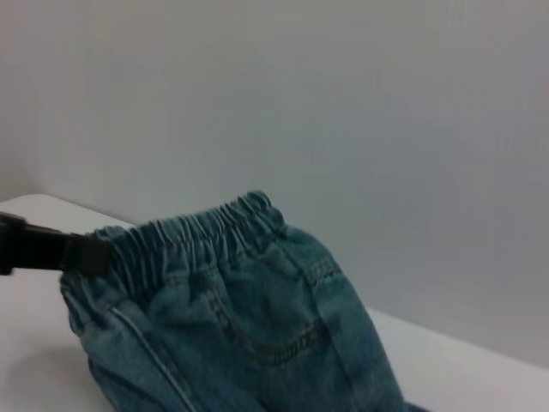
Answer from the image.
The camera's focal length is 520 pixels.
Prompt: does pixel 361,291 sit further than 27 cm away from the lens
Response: yep

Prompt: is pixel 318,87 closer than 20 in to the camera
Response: yep

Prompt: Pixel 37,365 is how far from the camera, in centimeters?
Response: 39.0

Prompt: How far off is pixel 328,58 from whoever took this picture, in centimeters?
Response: 39.3

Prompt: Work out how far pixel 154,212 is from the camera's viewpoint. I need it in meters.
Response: 0.579

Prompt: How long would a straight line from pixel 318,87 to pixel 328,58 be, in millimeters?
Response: 23

